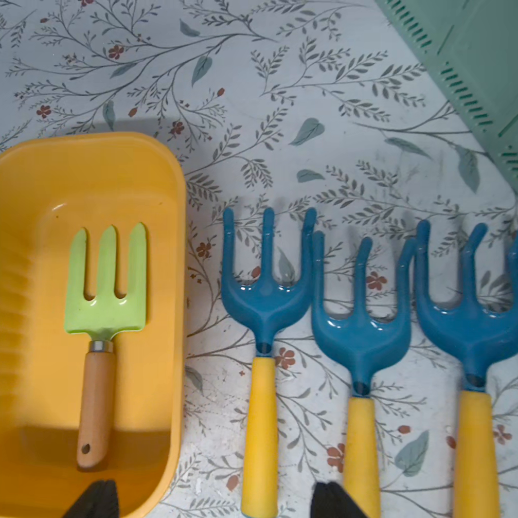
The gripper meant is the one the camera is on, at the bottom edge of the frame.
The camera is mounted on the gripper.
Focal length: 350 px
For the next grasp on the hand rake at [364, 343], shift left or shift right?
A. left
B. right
B
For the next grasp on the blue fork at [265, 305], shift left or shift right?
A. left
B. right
B
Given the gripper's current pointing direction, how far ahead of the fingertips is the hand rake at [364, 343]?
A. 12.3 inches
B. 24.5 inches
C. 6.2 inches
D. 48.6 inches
C
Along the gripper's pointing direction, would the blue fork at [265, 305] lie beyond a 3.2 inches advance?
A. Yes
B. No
A
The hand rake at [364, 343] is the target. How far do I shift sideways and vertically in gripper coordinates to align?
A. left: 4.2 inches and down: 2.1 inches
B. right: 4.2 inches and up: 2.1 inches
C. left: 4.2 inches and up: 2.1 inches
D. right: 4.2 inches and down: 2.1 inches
D
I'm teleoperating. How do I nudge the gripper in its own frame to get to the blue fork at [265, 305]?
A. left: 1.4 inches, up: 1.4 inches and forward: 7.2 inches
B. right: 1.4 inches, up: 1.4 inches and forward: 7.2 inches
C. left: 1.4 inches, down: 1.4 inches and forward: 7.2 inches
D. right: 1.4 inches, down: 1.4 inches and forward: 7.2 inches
D
